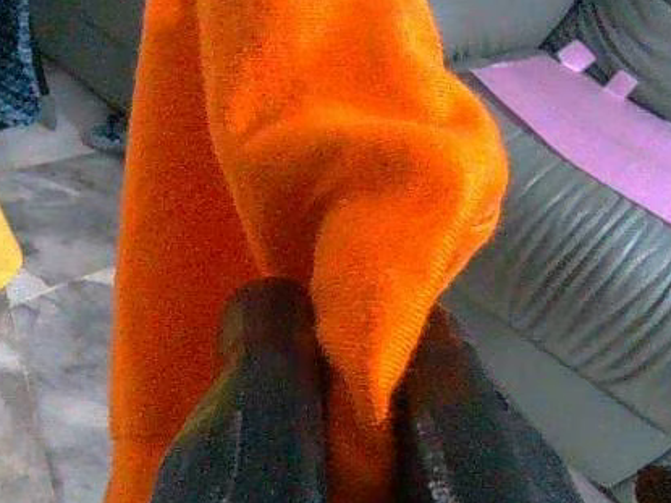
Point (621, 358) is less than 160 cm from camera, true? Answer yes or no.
yes

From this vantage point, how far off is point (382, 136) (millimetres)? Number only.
76

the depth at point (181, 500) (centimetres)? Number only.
5.7

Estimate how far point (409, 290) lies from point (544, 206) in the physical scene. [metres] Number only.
0.766

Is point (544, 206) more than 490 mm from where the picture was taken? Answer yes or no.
yes

